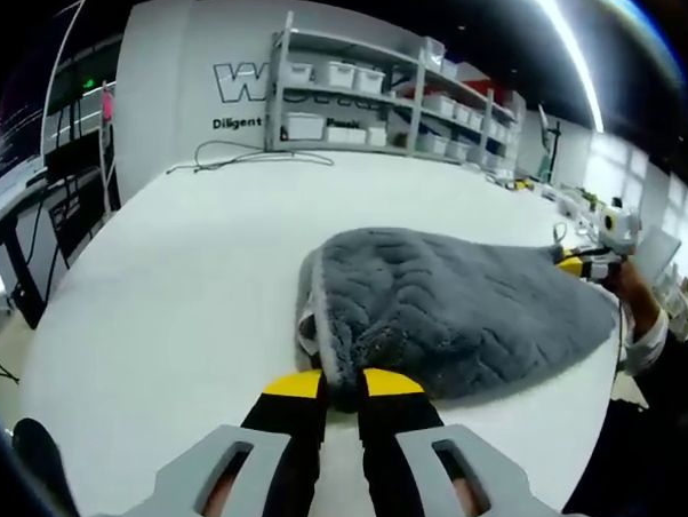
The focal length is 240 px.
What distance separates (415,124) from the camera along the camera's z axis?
2314 mm

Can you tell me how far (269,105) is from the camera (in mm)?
2141

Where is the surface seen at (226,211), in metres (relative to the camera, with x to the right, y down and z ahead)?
(-0.176, -0.072, 0.332)

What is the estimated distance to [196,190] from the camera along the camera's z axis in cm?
42.7

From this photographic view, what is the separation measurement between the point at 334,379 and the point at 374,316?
0.041 m

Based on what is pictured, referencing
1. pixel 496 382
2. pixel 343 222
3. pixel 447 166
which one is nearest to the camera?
pixel 496 382

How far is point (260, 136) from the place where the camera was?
230.9 cm

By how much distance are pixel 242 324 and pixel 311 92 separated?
2672mm

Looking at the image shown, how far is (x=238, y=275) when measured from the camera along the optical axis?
201mm

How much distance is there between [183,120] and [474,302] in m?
2.832

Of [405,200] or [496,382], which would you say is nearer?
[496,382]

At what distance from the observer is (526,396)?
111mm

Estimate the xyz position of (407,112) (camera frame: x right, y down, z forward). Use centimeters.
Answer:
(86.0, -196.9, 277.8)

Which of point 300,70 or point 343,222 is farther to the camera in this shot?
point 300,70

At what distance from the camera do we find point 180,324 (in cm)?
14.2

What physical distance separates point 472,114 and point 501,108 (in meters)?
0.882

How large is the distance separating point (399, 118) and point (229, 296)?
3.378 meters

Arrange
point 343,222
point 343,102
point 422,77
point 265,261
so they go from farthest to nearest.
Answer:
point 343,102
point 422,77
point 343,222
point 265,261

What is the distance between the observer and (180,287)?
17.5 centimetres

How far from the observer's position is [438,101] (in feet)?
7.910

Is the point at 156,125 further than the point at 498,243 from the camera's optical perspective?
Yes

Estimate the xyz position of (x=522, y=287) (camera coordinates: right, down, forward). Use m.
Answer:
(0.152, 0.024, 0.164)

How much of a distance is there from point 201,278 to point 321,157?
0.799 meters
